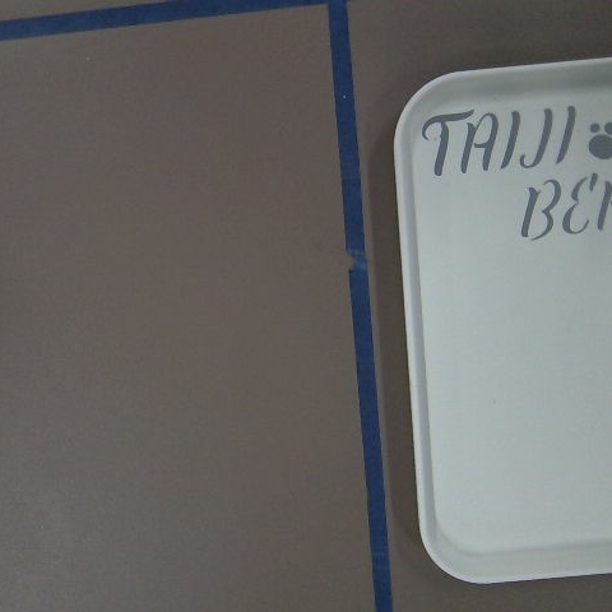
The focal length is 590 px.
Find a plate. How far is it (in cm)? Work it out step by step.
Pixel: (533, 381)
Edges: (520, 66), (520, 580)
Apparent span = 580 − 66 = 514 px
True span ≈ 26.7 cm
Depth = focal length × true span / apparent span = 590 × 26.7 / 514 = 30.6 cm
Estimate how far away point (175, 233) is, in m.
0.31
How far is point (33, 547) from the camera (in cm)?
33.6
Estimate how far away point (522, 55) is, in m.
0.30
